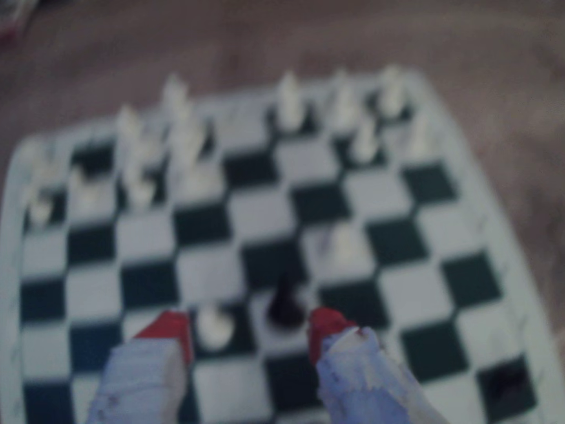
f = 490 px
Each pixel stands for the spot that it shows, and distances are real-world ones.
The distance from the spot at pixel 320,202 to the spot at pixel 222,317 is 9.1 centimetres.
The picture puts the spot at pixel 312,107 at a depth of 33.0 centimetres.
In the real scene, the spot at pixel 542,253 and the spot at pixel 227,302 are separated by 19.8 centimetres, point to point.
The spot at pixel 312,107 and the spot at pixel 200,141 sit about 8.1 centimetres from each other.
